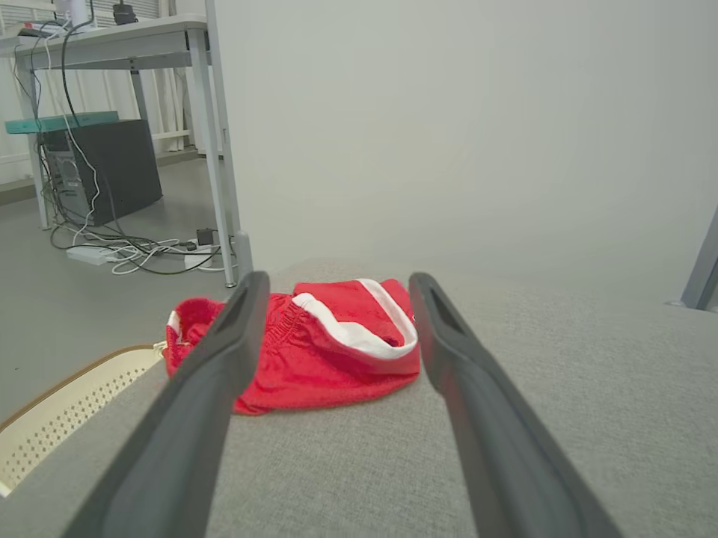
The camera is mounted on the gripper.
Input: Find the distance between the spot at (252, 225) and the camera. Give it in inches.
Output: about 39.7 inches
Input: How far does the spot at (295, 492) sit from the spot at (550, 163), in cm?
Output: about 67.2 centimetres
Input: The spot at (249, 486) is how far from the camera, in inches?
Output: about 8.9 inches
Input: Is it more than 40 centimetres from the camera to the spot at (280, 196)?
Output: yes
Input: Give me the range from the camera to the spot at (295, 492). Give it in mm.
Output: about 223 millimetres
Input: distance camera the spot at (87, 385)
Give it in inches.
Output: about 25.4 inches
